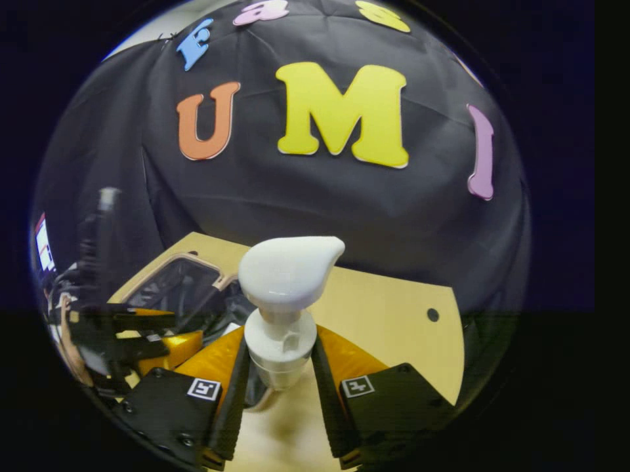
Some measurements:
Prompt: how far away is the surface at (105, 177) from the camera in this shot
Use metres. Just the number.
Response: 0.493

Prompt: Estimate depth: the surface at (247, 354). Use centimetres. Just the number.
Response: 10.3

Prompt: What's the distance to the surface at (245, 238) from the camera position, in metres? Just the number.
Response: 0.701

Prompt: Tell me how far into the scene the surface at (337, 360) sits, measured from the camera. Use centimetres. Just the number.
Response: 9.4

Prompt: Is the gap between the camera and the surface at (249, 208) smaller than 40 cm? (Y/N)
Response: N

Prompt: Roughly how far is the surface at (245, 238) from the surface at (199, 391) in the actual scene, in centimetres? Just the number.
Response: 67.9

